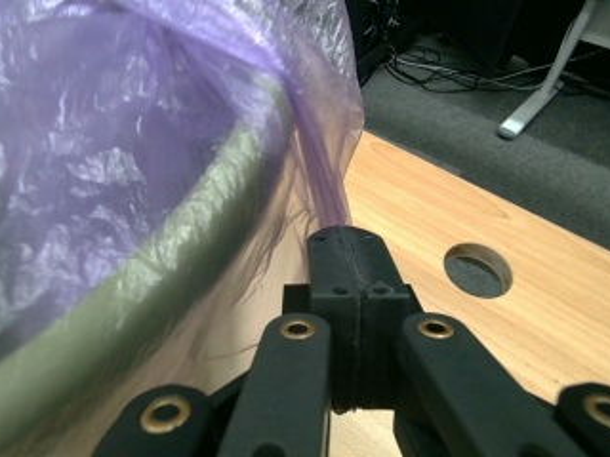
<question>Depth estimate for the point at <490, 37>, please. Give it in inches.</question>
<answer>58.8in</answer>
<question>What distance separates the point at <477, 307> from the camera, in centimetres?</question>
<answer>28.2cm</answer>
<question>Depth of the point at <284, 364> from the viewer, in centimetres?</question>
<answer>6.3cm</answer>
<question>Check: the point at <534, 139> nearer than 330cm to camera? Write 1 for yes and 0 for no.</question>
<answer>1</answer>
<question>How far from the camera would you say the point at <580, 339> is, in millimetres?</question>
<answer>268mm</answer>
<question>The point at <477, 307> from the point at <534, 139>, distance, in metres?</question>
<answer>1.448m</answer>
